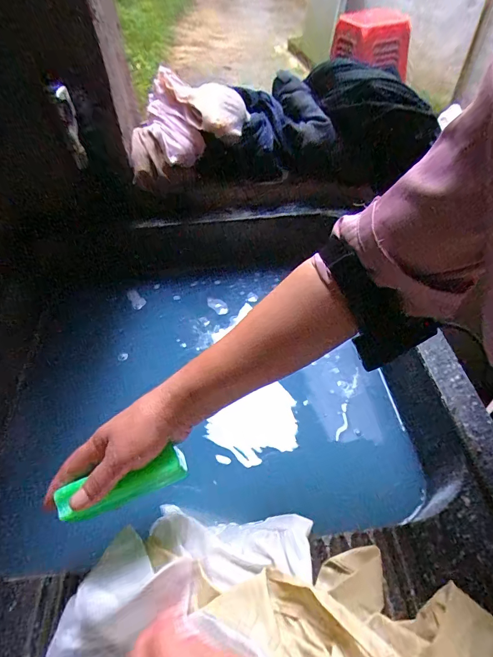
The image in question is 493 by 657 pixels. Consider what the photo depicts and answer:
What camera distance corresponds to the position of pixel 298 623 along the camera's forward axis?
292mm

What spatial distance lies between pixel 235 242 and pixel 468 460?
0.45 meters

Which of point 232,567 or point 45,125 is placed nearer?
point 232,567

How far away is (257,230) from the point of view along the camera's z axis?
629 mm

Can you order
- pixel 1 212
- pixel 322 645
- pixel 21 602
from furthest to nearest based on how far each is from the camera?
pixel 1 212
pixel 21 602
pixel 322 645

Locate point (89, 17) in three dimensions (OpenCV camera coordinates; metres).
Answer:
(-0.167, -0.332, 0.402)

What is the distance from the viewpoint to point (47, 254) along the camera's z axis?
0.53 metres

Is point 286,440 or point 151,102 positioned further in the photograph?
point 151,102

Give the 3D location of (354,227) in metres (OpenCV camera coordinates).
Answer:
(0.082, -0.077, 0.287)

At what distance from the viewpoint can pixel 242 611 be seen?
11.60 inches

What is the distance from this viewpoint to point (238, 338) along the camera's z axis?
32.3 cm

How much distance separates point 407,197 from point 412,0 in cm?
269.8

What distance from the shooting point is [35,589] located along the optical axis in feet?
1.19

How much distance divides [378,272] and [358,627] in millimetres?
244

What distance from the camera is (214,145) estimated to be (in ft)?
1.86

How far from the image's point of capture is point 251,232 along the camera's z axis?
629mm

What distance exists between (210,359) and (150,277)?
347 mm

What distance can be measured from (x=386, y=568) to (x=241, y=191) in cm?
52.9

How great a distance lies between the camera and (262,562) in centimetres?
33.0

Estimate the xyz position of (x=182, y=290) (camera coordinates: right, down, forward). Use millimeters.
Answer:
(-108, -64, 637)

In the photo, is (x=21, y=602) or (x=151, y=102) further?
(x=151, y=102)

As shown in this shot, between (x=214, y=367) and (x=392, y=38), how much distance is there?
8.282 ft

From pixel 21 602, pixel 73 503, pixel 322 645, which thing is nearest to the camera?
pixel 322 645
